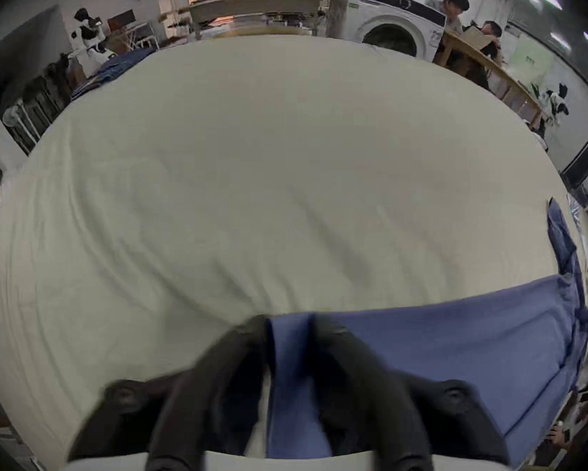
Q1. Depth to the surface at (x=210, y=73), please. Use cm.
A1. 24.4 centimetres

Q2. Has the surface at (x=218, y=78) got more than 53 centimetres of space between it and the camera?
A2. no

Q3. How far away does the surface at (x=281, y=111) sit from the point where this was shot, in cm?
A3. 19.1 centimetres

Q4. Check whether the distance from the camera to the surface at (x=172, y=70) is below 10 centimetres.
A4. no

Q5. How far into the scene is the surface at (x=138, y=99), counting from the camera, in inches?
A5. 8.4 inches

